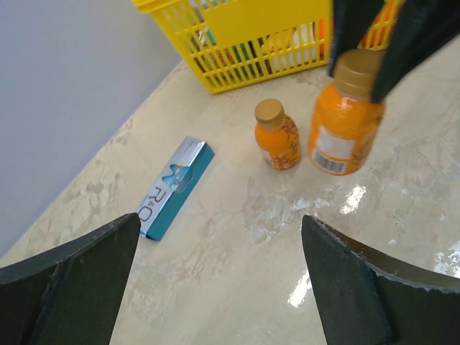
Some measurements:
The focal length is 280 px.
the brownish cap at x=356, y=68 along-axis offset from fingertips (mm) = 120
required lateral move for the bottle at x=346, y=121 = right
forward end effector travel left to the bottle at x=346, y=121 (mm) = 110
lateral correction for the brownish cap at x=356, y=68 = right
